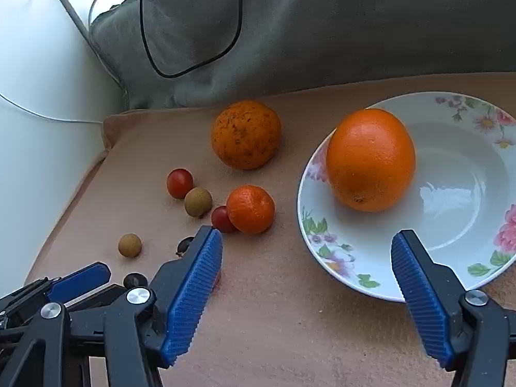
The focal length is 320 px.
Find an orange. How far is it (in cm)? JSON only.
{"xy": [372, 158], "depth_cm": 19.7}
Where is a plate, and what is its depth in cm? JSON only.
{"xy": [472, 204], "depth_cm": 20.2}
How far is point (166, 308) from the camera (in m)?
0.069
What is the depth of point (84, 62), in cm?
43.9
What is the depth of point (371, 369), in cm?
15.3
